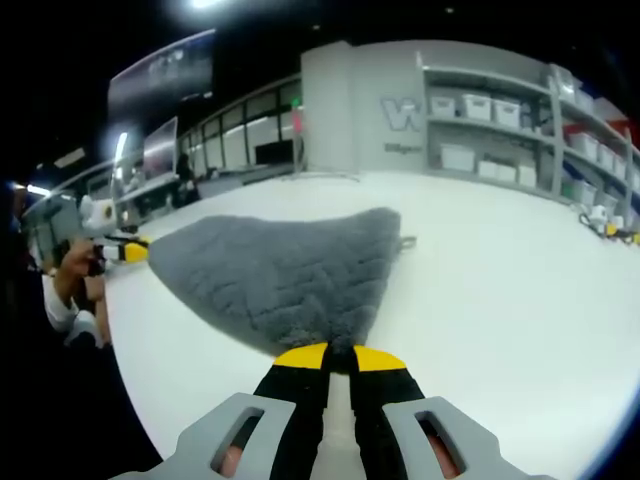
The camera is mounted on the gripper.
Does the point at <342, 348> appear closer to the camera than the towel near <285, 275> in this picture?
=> Yep
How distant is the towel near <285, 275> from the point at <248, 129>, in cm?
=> ~481.0 centimetres
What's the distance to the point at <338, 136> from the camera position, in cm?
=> ~250.7 centimetres
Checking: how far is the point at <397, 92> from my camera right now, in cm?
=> ~209.4 centimetres
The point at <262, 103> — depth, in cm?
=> ~339.8 centimetres
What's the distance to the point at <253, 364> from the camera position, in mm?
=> ~117 millimetres
